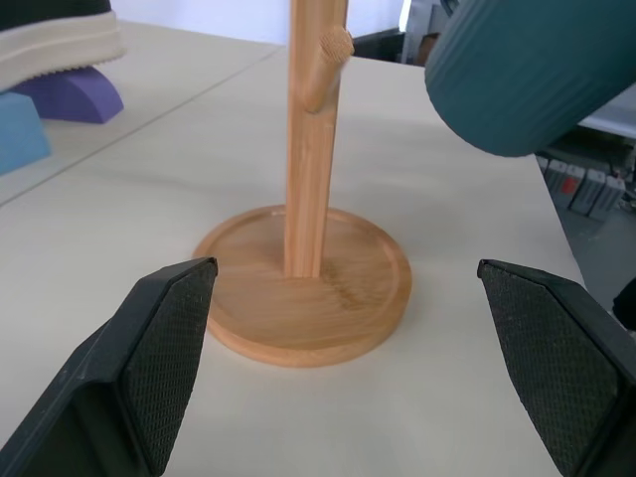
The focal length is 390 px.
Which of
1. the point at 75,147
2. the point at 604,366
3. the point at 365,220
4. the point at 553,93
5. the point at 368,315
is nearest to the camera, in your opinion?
the point at 604,366

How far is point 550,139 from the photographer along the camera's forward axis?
17.9 cm

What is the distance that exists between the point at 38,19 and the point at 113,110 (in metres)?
0.10

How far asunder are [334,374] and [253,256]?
0.08 metres

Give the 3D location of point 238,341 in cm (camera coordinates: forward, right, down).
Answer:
(18.4, -3.7, 4.8)

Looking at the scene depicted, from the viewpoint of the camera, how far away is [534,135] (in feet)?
0.57

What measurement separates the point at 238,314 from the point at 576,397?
0.510ft

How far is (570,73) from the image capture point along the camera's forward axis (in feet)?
0.48

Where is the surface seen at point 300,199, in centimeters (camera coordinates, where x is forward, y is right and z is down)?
(18.7, -0.8, -1.9)

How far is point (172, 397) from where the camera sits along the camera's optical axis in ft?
0.24

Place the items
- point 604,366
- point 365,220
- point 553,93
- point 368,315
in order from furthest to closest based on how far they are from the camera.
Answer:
point 365,220 > point 368,315 > point 553,93 > point 604,366

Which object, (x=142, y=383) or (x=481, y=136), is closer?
(x=142, y=383)

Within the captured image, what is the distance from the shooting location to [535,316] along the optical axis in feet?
0.26

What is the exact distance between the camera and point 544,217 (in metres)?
0.33

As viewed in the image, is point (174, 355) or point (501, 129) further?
point (501, 129)

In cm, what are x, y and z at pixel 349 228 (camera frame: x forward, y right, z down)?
(26.3, 2.1, -0.8)

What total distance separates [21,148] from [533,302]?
36.8 cm

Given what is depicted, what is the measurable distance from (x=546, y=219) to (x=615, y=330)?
0.30m

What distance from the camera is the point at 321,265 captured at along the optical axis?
230 millimetres

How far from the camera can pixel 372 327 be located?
0.644 ft

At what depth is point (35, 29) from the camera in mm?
319

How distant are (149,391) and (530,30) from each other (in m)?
0.17

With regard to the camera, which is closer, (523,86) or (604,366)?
(604,366)
